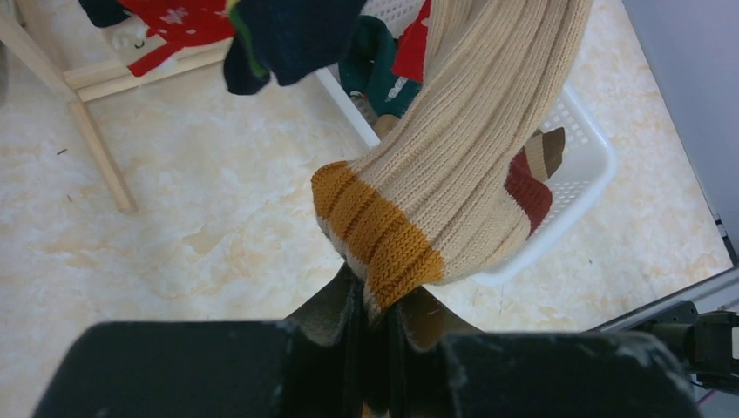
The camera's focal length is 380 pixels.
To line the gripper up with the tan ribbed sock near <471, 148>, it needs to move 2.7 cm to the right.
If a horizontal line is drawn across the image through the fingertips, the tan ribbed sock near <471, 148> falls above it.
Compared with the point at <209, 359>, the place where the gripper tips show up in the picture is higher.
